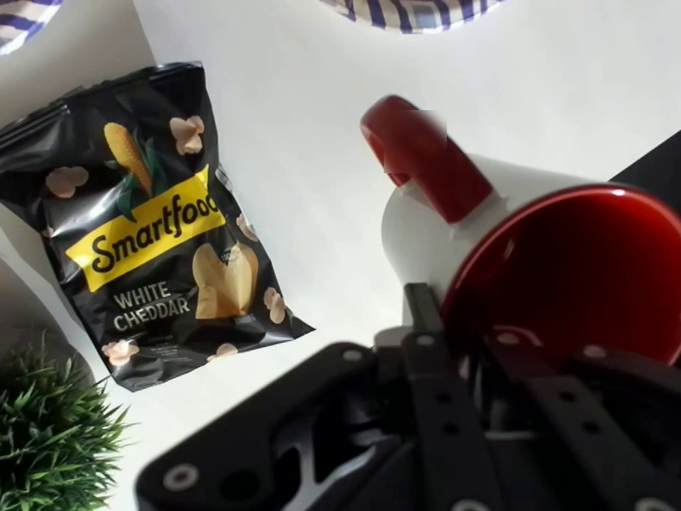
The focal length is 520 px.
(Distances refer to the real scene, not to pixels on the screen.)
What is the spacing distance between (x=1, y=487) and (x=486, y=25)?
0.325 m

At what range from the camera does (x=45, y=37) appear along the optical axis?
9.79 inches

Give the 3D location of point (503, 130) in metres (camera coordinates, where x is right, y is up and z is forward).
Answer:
(0.099, 0.076, 0.316)

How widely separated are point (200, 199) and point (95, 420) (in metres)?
0.122

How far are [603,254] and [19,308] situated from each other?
306 mm

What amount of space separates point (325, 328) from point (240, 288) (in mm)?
87

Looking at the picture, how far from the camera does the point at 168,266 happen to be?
28.1 cm

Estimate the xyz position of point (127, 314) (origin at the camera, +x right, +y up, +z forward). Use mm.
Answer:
(-118, -33, 288)

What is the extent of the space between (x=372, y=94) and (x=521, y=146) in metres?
0.102

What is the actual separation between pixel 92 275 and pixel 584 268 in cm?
23.5

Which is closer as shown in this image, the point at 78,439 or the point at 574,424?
the point at 574,424

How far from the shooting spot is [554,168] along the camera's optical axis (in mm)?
333

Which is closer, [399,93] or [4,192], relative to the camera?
[4,192]

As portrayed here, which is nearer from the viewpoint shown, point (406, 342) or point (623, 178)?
point (406, 342)

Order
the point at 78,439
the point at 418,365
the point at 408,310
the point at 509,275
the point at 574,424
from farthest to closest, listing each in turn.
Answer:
1. the point at 78,439
2. the point at 509,275
3. the point at 408,310
4. the point at 418,365
5. the point at 574,424

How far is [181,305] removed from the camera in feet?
0.950

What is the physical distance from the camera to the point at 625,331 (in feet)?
0.590

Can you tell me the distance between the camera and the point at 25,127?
0.244 m

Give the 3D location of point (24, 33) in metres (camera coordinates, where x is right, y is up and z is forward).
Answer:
(-0.131, 0.092, 0.217)

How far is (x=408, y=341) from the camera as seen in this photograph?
0.421ft

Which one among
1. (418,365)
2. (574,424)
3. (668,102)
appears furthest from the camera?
(668,102)

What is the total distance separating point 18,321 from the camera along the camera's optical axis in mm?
307

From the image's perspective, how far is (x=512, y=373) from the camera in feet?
0.360
